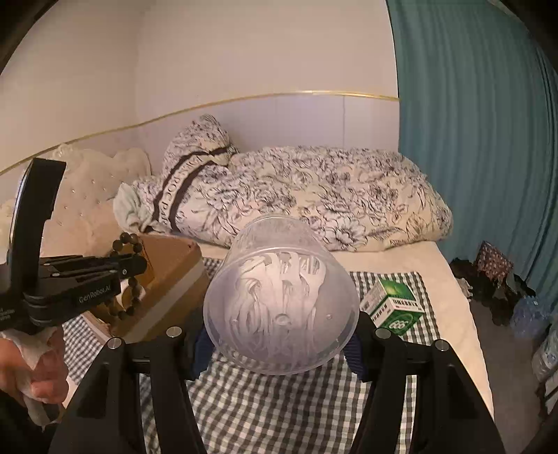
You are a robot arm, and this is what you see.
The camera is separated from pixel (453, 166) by 101 centimeters.
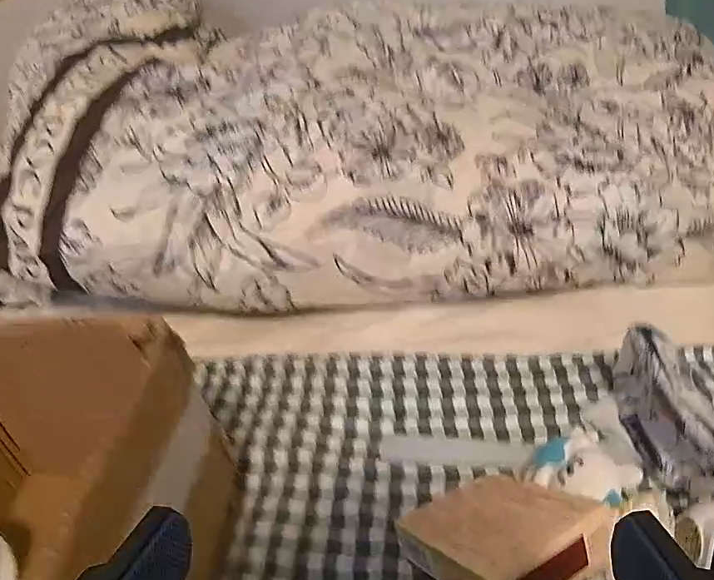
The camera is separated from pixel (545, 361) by 40 centimeters.
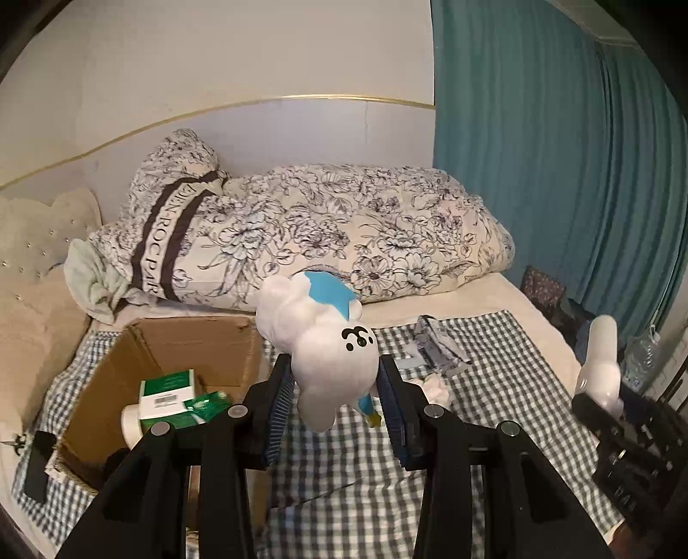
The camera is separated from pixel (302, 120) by 102 centimeters.
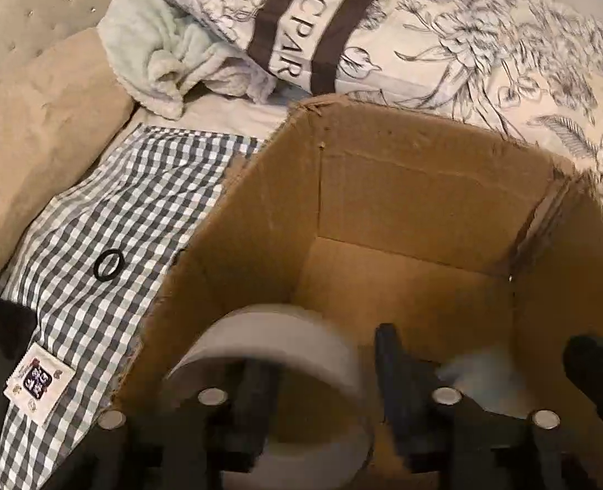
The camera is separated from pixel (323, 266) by 32 centimeters.
